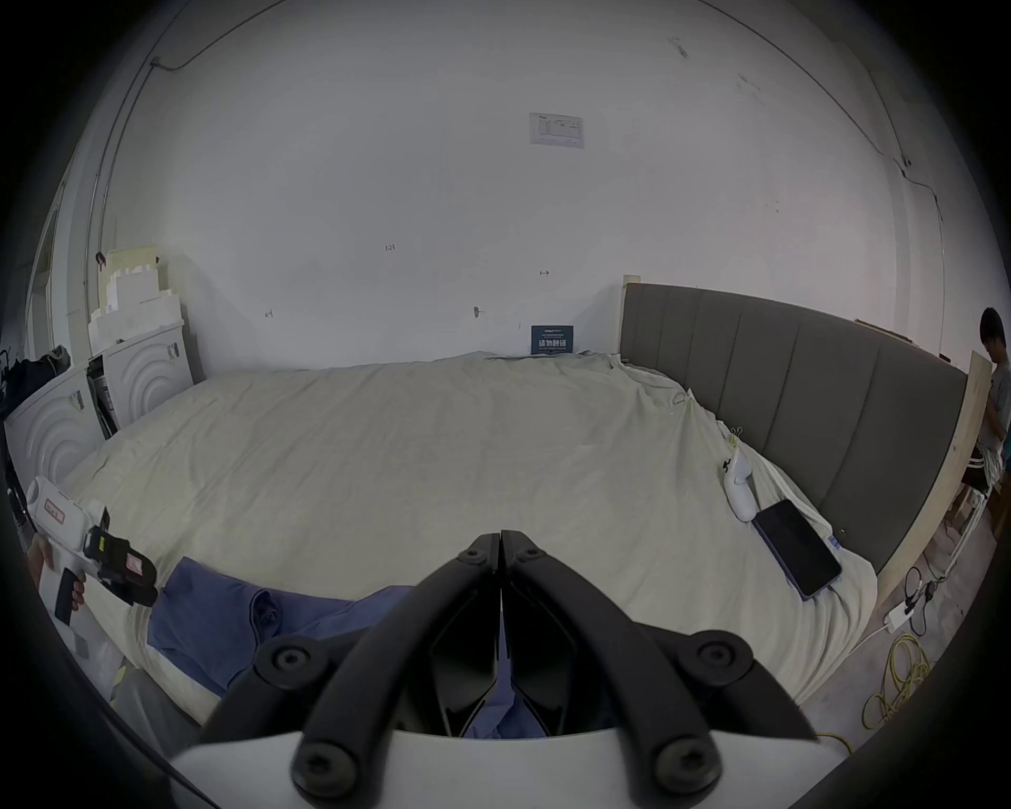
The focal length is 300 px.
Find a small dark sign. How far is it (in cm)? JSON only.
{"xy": [545, 338], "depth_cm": 121.1}
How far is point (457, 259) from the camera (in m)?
1.062
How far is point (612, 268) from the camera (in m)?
1.108
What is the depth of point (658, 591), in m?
0.259
